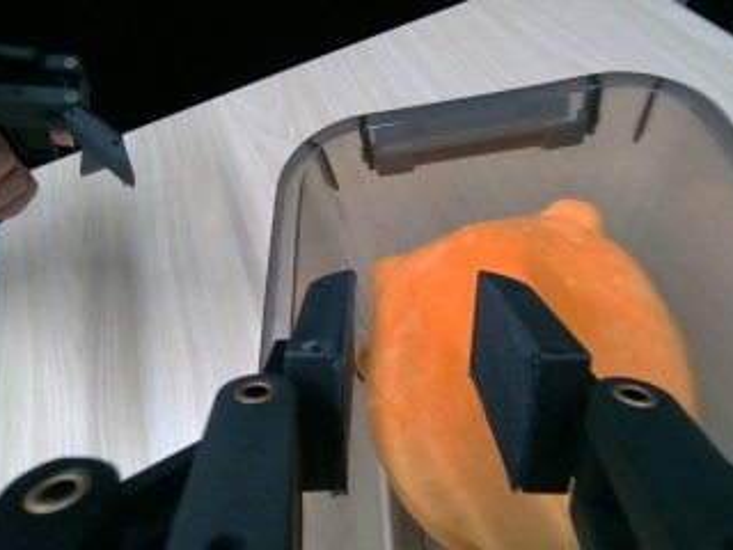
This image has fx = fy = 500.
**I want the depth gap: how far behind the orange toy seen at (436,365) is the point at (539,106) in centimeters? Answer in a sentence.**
The point at (539,106) is 3.0 centimeters farther back.

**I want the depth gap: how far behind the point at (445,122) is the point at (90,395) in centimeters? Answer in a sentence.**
The point at (90,395) is 10.0 centimeters farther back.

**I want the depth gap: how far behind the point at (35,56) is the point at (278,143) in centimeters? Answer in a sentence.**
The point at (278,143) is 15.7 centimeters farther back.

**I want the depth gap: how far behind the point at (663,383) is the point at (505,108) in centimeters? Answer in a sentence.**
The point at (505,108) is 4.8 centimeters farther back.

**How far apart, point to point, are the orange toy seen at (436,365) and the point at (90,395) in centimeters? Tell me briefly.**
About 24.1 centimeters apart.

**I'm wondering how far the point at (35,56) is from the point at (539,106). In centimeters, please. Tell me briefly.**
Straight line: 25.0 centimeters.

